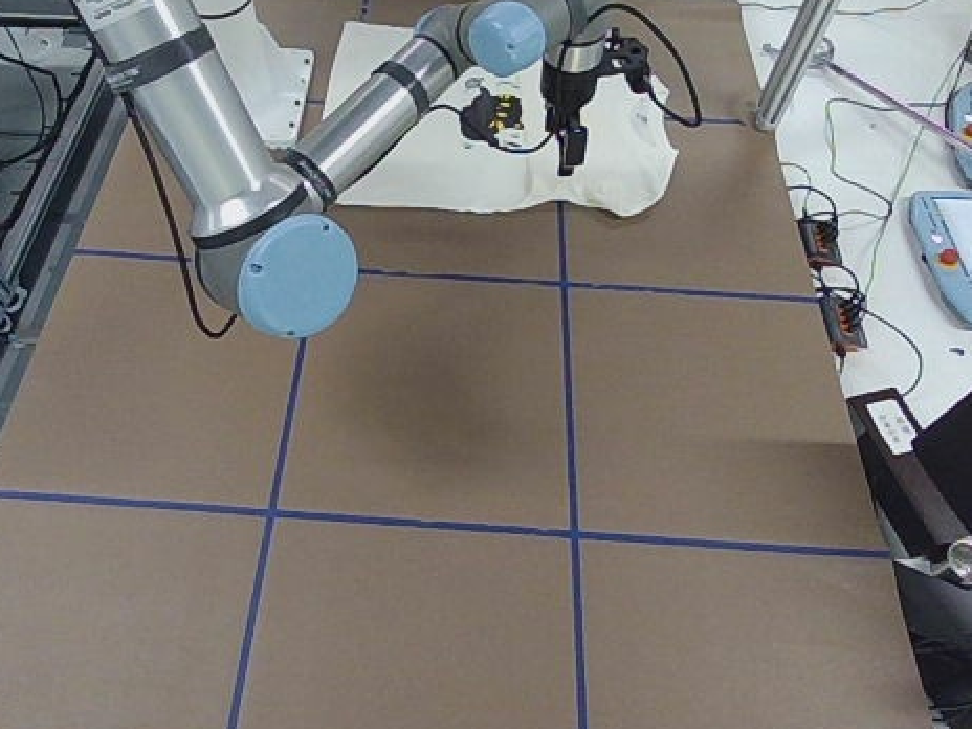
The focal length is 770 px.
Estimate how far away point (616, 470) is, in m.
1.055
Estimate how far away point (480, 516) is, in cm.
101.6
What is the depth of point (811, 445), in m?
1.074
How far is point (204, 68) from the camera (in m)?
0.640
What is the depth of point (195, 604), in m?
0.953
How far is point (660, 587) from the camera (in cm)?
96.6
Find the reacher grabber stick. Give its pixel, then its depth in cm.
(826, 57), 169.3 cm
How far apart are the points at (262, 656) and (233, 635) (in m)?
0.045
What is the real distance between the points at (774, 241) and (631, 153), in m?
0.288
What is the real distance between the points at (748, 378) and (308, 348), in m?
0.651
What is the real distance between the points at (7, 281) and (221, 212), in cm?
174.5
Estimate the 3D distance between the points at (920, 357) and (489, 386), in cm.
72.3
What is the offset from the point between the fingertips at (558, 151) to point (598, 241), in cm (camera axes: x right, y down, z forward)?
9.4, 12.0, 15.7
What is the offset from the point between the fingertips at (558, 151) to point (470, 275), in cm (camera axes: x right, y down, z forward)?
-12.1, 17.7, 11.5
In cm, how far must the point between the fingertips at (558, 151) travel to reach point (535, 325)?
26.5
